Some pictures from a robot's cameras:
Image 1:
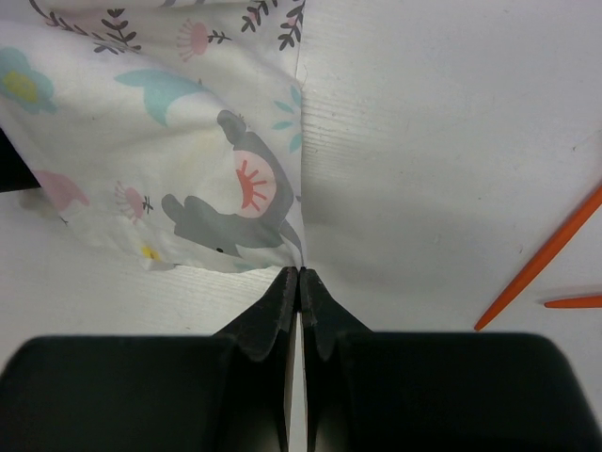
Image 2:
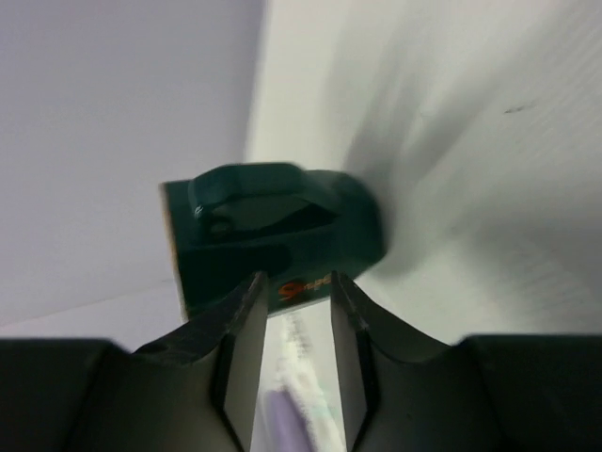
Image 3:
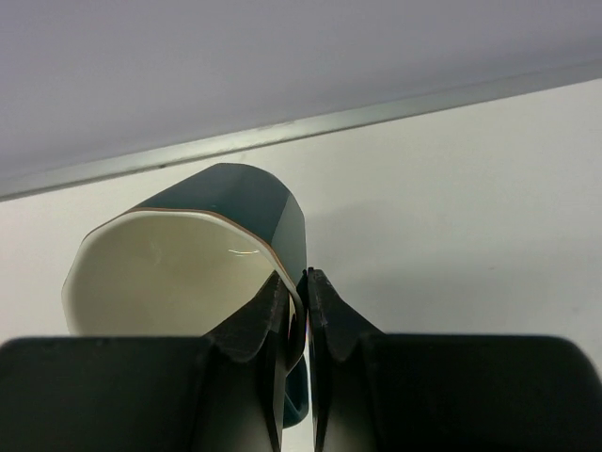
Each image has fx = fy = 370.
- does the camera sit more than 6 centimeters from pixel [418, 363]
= no
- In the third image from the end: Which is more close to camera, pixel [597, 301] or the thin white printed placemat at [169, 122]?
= thin white printed placemat at [169, 122]
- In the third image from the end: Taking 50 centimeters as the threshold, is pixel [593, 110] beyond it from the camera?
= no
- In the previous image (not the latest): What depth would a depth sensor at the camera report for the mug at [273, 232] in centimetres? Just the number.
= 14.8
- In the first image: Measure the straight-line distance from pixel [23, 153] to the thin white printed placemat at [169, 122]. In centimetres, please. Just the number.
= 8.5
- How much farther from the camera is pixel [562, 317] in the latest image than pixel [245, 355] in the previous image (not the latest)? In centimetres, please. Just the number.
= 23.4
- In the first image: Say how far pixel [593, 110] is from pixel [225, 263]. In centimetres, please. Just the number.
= 23.2
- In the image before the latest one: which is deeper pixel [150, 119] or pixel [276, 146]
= pixel [150, 119]
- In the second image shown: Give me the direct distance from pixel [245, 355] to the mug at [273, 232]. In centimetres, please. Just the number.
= 6.6
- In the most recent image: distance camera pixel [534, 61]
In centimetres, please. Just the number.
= 37.2
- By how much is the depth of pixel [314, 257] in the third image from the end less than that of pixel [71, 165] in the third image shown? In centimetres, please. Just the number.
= 19.4
